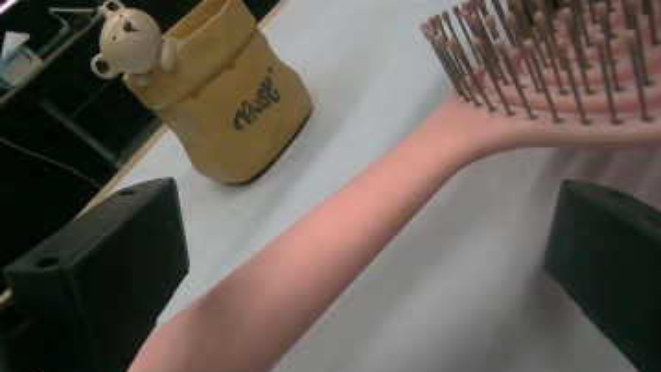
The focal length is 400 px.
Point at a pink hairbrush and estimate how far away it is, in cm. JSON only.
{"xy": [637, 105], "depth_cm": 7.9}
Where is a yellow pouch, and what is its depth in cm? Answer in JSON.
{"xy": [231, 98], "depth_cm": 20.7}
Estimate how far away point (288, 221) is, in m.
0.20
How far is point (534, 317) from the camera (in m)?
0.11
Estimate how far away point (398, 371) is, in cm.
12.1
